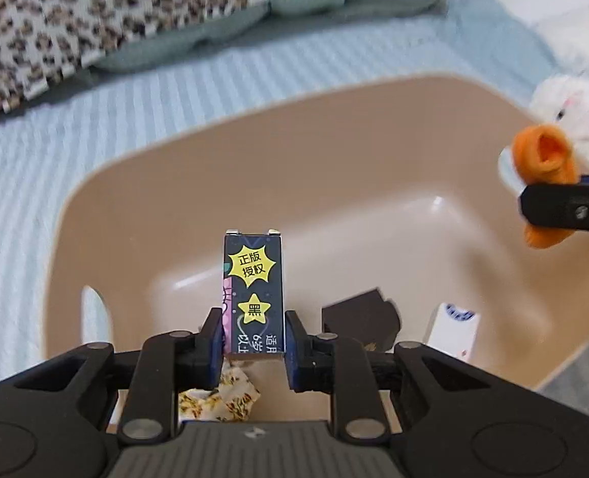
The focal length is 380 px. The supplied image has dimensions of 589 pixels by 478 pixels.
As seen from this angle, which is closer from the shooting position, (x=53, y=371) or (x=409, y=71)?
(x=53, y=371)

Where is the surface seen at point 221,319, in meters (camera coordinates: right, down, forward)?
(-0.025, 0.028, 0.126)

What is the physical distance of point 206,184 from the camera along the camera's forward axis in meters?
0.240

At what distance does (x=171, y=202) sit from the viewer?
23.7 cm

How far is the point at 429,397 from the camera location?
0.229 feet

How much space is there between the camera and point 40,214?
0.320 metres

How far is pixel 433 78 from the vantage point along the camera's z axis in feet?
0.802

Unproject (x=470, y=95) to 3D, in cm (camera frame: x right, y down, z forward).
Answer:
(13.1, -10.3, 24.2)

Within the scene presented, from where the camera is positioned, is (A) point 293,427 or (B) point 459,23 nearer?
(A) point 293,427

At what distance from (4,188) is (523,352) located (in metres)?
0.541

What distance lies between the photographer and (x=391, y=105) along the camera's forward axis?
252 mm

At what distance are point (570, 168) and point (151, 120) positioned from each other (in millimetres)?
428

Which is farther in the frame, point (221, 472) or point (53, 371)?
point (53, 371)

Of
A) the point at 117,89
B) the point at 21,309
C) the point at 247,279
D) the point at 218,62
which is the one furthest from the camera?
the point at 218,62

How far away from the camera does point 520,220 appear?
247 mm

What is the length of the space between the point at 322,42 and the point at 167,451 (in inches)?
22.62

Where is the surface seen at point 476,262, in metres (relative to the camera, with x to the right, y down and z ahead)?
(0.145, 0.019, 0.278)

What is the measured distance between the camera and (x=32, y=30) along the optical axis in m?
0.371

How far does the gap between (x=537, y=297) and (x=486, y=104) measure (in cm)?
14.5

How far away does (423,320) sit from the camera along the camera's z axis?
253mm

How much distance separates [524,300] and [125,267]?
290 mm

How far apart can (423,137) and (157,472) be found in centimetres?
28.5

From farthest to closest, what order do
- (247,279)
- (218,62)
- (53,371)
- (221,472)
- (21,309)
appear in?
(218,62), (21,309), (247,279), (53,371), (221,472)
